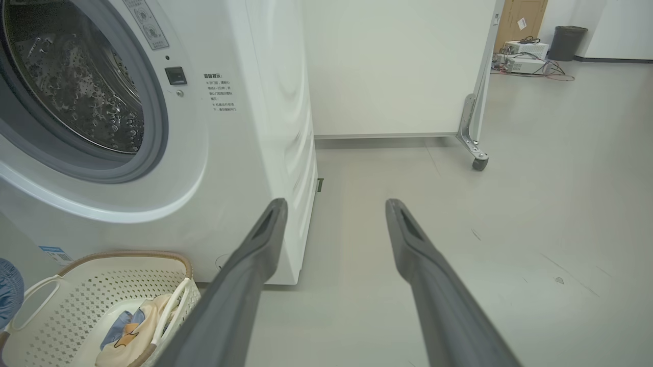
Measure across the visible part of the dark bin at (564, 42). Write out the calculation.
True size ≈ 22.7 cm
Opposite edges: (553, 39), (578, 46)
Size in the image = √((578 − 553)² + (46 − 39)²) = 26 px
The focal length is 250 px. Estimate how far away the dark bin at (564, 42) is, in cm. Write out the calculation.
Depth = focal length × true size / size in the image = 250 × 22.7 / 26 = 218.3 cm
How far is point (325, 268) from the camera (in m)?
0.616
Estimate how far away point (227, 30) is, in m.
0.262
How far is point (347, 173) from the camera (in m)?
0.945
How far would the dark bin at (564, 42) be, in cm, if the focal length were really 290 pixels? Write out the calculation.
Depth = focal length × true size / size in the image = 290 × 22.7 / 26 = 253.2 cm
